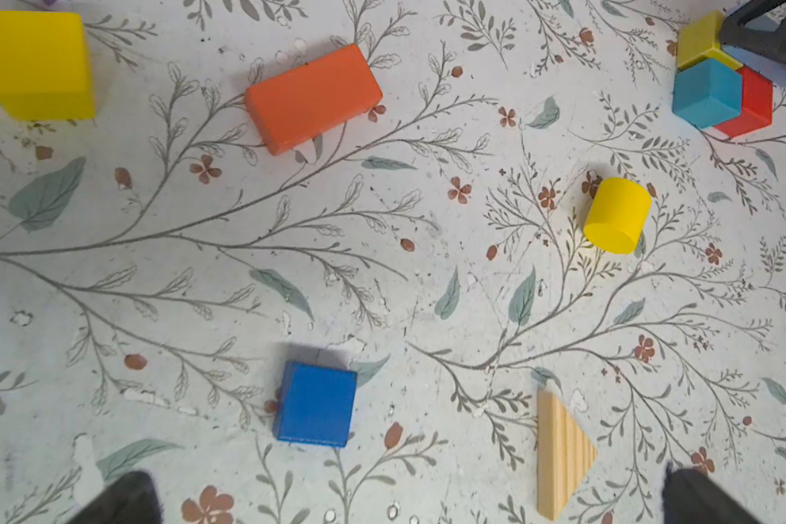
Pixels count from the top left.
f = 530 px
If a scanner bar swept this photo starting at its right side, which would it pass over later, the blue cube at 316,388 or the yellow cylinder at 623,203? Answer: The blue cube.
In pixel coordinates where y counts downward from the top row, which of the yellow cylinder at 623,203 or the yellow cube at 42,74 has the smaller y value? Answer: The yellow cube.
Taking x as the pixel column, increasing rightward, which object would argmax over x return: the blue cube at 316,388 or the yellow cylinder at 623,203? Answer: The yellow cylinder.
